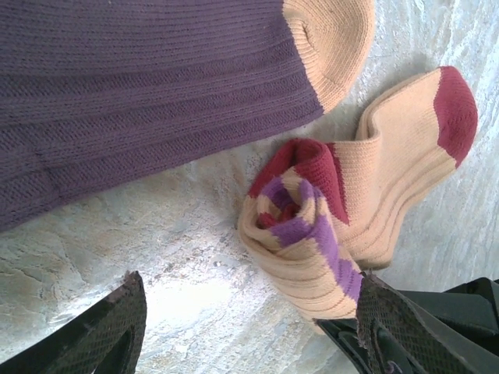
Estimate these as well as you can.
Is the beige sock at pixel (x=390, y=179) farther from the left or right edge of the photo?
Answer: Left
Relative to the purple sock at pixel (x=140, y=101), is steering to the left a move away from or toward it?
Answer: Toward
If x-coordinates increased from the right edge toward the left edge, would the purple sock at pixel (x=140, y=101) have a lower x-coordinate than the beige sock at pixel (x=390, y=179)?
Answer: No
